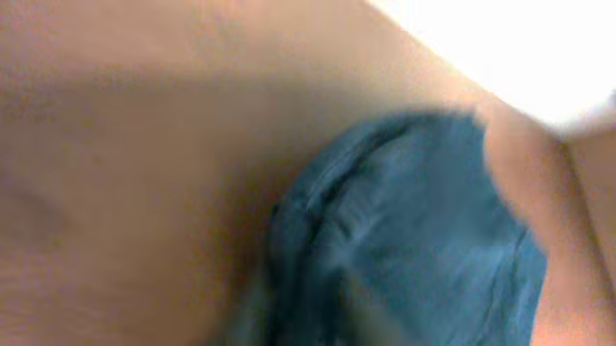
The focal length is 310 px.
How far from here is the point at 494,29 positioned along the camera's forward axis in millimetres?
470

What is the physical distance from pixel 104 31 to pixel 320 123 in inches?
6.48

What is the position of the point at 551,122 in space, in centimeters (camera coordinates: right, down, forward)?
(57.8, -12.3, 73.6)

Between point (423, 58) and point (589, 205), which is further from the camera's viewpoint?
point (589, 205)

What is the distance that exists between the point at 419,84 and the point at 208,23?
277mm

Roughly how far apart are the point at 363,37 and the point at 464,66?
257 mm

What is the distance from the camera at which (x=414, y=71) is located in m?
0.41

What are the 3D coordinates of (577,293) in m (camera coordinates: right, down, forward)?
(0.471, 0.211, 0.545)

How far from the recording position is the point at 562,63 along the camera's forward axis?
0.55m

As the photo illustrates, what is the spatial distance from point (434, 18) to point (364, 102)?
23.2 centimetres

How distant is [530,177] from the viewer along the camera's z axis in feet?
1.86

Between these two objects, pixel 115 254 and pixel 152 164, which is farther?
pixel 152 164

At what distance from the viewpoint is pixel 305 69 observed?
0.918 feet

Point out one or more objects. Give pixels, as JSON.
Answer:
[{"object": "blue fabric", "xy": [414, 239]}]

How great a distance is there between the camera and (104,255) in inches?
6.05

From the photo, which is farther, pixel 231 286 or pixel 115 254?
pixel 231 286

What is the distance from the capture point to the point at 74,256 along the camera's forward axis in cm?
14.7

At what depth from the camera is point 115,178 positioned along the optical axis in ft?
0.54
